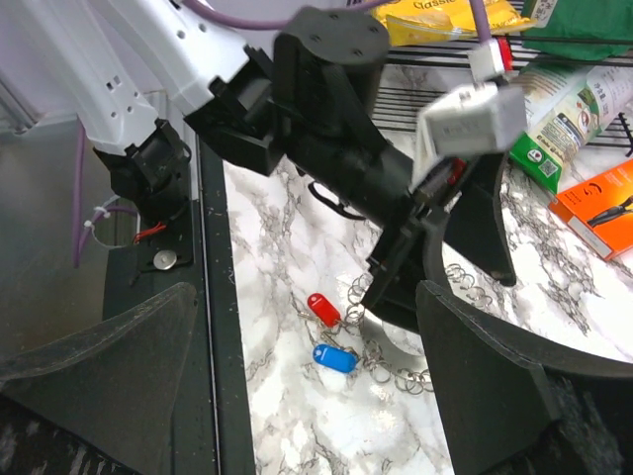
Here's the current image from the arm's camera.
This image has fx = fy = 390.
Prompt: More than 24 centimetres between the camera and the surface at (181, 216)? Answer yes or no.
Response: yes

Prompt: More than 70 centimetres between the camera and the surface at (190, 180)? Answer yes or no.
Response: no

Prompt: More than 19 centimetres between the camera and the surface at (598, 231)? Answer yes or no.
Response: yes

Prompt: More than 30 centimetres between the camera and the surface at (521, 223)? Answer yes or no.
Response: yes

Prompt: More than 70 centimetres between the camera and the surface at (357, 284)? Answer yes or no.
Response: no

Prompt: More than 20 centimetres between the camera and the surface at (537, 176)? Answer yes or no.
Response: yes

